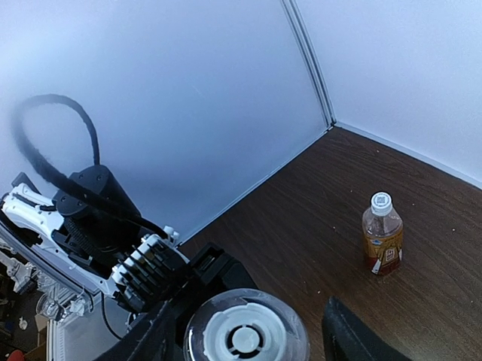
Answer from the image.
Moving sideways, through which edge could the bottle seen at (382, 222) leave the frame only after the longer trip: left or right? left
Shifting the gripper to the camera's left: is that moving closer to the white cap seen at (382, 207)? no
